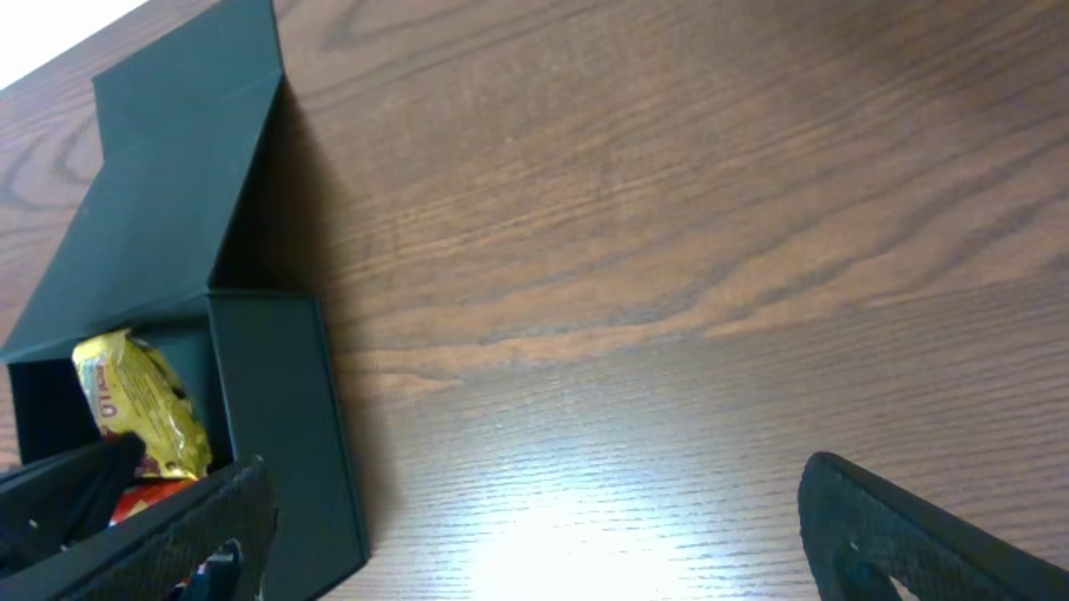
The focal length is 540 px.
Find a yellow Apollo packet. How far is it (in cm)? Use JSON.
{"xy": [139, 403], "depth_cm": 31.7}
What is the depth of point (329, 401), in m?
0.349
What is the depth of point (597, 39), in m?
0.299
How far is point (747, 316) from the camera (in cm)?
26.8
